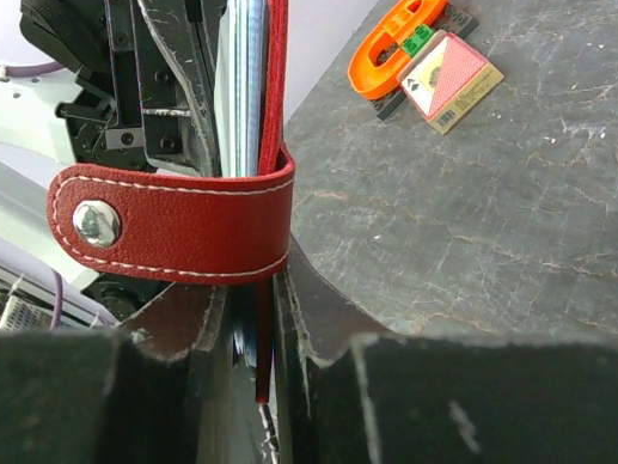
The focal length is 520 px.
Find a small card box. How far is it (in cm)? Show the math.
Location: (448, 81)
Opposite edges: (417, 108), (475, 49)
Apparent span = sqrt((475 - 417)^2 + (108 - 49)^2) = 83 px
Actual span: about 6.6 cm
Distance from the camera = focal length * actual span / apparent span = 520 * 6.6 / 83 = 41.3 cm
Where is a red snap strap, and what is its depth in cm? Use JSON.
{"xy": [173, 219], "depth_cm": 9.2}
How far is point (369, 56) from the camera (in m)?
0.57
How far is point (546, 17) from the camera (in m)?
0.40
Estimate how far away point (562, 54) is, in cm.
36.6
